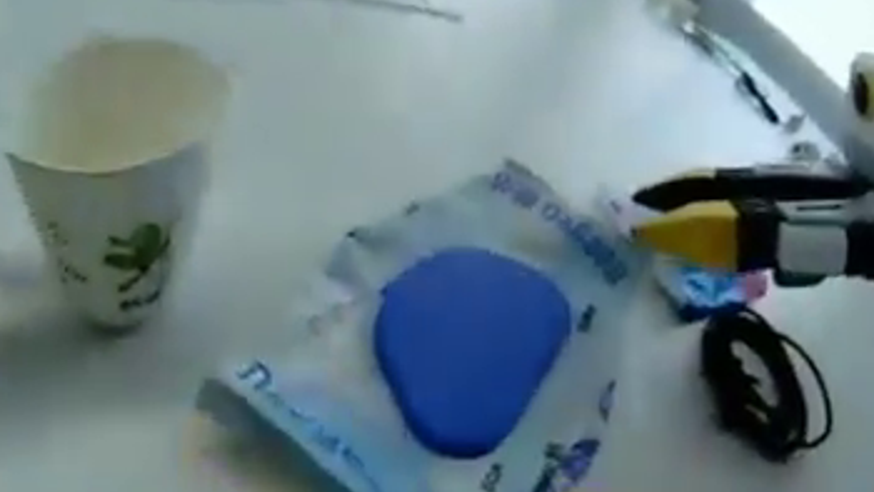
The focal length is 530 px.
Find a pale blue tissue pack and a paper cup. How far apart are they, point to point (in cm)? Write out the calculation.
Pale blue tissue pack: pixel (308, 385), depth ~ 17.0 cm
Paper cup: pixel (113, 128), depth ~ 15.4 cm
Gap in the image plane ~ 11.0 cm
Depth gap = 17.0 - 15.4 = 1.6 cm
Straight-line distance = sqrt(gap in the image plane**2 + depth gap**2) = sqrt(11.0**2 + 1.6**2) = 11.1 cm
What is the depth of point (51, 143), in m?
0.134
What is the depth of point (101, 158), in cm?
15.9
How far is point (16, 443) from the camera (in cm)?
12.8
